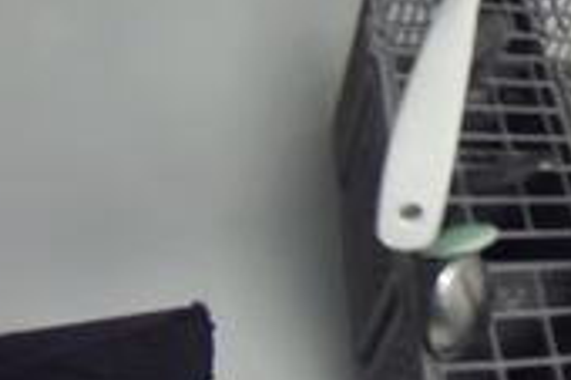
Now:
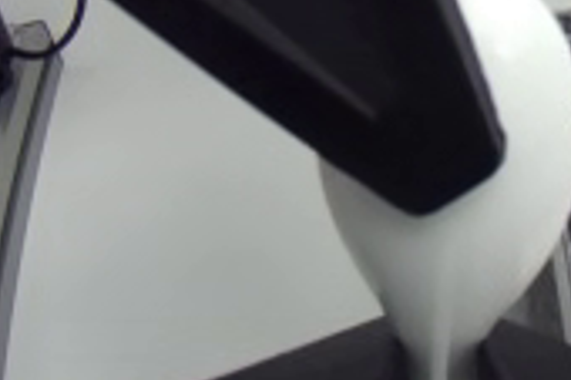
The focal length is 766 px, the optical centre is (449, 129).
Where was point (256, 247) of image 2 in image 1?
[105, 129]
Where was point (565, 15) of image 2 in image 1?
out of view
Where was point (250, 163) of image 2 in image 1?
[101, 54]
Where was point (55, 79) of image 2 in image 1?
out of view
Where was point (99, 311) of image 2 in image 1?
out of view
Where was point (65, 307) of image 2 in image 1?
out of view
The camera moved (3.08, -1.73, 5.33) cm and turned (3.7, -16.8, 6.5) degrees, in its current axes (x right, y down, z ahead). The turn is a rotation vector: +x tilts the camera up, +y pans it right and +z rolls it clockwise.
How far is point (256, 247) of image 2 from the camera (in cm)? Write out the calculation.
Same point in image 1: (105, 129)
Lens distortion: too large to triangulate
Depth ~ 36.5 cm
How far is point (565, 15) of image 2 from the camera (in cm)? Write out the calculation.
Same point in image 1: out of view, so can't triangulate
Depth ~ 29.0 cm
